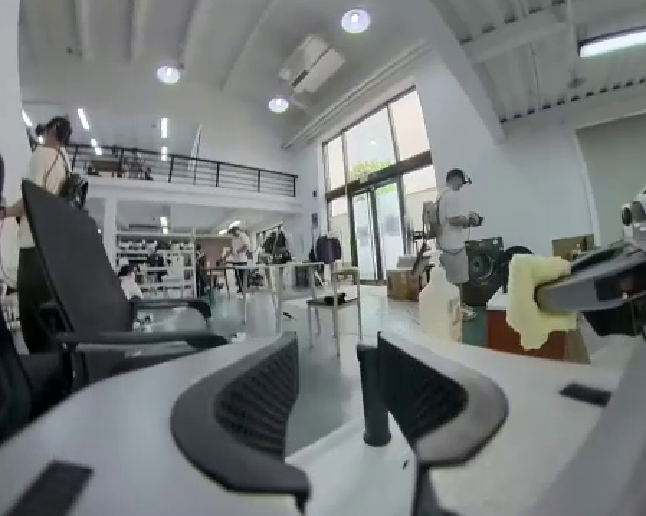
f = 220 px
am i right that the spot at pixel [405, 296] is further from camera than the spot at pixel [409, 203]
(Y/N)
N
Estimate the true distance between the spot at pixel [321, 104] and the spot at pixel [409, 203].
3.67 metres
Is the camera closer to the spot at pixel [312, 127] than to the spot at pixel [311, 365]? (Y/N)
N
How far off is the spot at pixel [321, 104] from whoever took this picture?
5.02 metres
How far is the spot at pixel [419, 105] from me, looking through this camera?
3.72 metres
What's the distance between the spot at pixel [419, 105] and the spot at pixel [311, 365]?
5.11 metres
